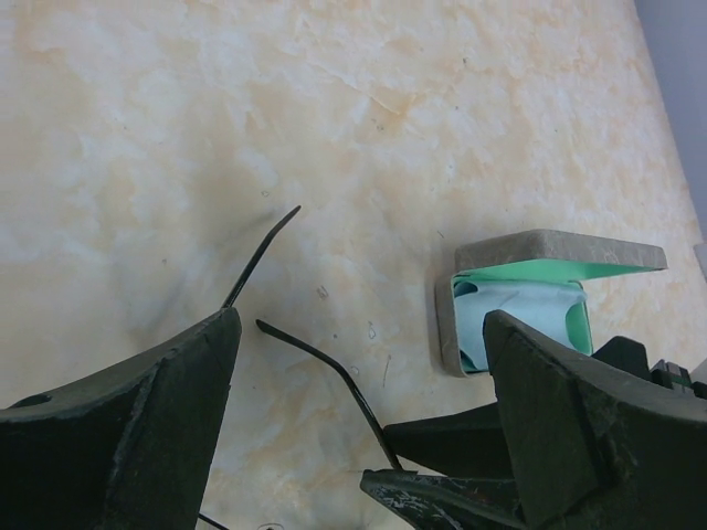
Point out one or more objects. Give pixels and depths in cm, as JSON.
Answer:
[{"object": "light blue cloth", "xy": [519, 301], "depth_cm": 31.0}, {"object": "sunglasses", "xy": [360, 396], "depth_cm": 23.9}, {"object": "case", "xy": [552, 253], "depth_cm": 22.5}]

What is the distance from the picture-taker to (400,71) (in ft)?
1.01

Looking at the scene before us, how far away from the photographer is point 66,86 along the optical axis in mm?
186

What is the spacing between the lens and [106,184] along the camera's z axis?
0.19 meters

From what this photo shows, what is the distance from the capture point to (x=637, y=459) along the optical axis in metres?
0.07

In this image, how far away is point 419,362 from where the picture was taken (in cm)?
26.8

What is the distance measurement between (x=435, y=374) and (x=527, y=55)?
32.9 cm

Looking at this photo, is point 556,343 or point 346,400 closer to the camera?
point 556,343

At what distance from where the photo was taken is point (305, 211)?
242 millimetres

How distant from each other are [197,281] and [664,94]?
2.415 ft

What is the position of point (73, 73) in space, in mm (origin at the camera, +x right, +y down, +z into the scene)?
(-126, -85, 189)

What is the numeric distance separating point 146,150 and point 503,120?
0.29 metres

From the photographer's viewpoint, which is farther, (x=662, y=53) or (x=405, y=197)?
(x=662, y=53)

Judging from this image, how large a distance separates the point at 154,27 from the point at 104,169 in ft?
0.27

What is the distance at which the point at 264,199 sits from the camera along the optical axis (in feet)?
0.75

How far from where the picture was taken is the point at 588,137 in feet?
1.50

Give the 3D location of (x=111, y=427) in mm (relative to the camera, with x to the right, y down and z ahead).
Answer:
(-44, 28, 75)

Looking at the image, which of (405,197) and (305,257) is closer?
(305,257)
